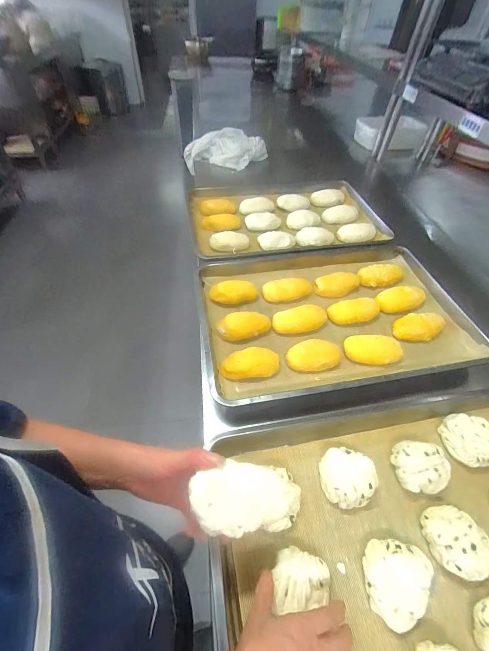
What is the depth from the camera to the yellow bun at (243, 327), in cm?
65.6
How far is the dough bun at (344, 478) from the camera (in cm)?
46.8
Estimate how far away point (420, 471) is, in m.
0.451
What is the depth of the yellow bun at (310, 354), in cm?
61.3
